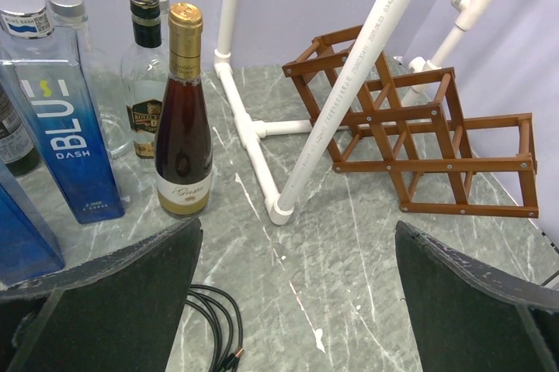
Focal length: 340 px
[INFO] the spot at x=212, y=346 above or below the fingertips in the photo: below
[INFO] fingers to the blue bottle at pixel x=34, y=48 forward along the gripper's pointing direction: 0.176 meters
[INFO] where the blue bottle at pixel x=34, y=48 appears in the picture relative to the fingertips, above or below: above
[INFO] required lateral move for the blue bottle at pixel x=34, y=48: left
